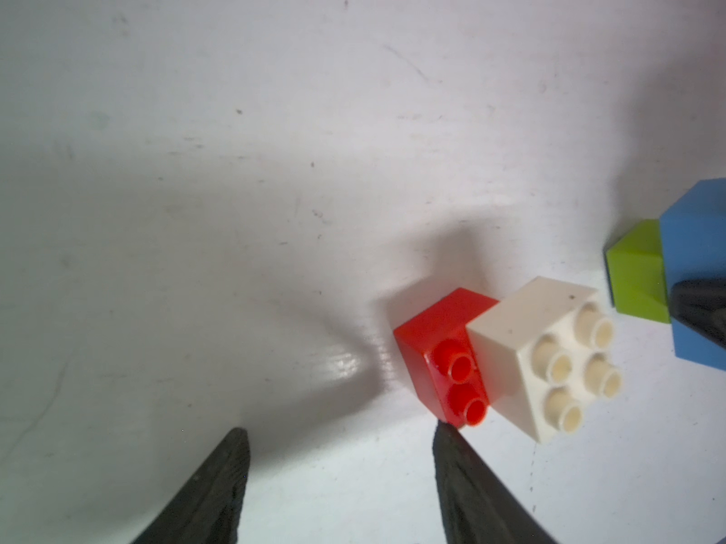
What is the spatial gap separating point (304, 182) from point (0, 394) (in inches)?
3.44

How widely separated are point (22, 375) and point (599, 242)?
19.0cm

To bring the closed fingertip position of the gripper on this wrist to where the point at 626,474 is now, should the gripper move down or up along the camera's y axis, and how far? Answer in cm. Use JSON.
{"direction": "down", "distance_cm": 5.0}

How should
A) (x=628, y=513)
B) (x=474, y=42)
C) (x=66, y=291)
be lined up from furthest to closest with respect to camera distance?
(x=628, y=513), (x=474, y=42), (x=66, y=291)

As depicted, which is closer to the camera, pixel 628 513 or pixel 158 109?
pixel 158 109

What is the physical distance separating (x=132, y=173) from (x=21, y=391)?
0.184 ft

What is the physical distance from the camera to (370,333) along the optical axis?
0.100 metres

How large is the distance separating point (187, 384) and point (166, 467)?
0.024 metres

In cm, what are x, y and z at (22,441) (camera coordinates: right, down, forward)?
(-8.4, 3.9, 7.0)

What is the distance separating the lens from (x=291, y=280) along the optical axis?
0.285 feet

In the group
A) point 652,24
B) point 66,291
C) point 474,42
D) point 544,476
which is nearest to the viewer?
point 66,291

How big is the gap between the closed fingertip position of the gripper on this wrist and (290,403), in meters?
0.020

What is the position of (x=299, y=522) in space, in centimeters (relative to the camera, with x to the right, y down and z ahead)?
(-2.2, 7.9, 10.2)

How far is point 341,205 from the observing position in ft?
0.289

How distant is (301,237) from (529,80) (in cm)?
8.9

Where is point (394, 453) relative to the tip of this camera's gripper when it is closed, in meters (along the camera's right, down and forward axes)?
(0.017, 0.012, 0.016)

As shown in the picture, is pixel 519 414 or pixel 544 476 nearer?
pixel 519 414

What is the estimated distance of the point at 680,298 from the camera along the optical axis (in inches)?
4.48

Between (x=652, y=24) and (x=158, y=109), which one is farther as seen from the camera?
(x=652, y=24)

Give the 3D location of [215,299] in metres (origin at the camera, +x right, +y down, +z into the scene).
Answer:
(-0.040, 0.007, 0.081)

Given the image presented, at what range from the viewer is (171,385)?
0.080 m

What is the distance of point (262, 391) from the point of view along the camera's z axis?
0.090 m

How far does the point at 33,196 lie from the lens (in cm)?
6.3

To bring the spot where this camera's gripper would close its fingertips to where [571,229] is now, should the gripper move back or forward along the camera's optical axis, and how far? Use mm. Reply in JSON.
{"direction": "forward", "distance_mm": 27}

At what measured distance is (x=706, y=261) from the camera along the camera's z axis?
106 mm

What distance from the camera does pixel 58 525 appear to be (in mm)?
76

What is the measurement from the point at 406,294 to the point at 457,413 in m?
0.036
